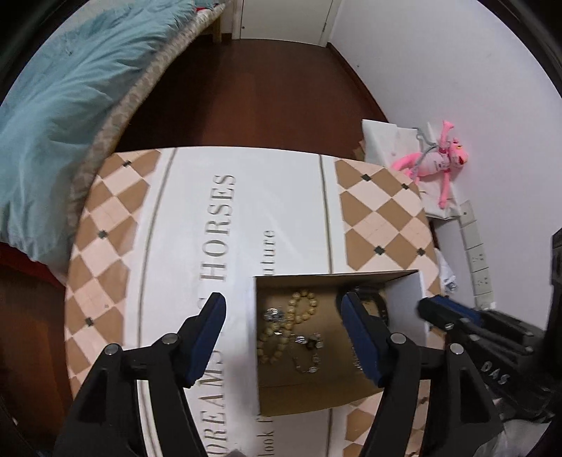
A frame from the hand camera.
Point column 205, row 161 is 0 cm above the table.
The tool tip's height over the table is 11 cm.
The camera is 24 cm above the table.
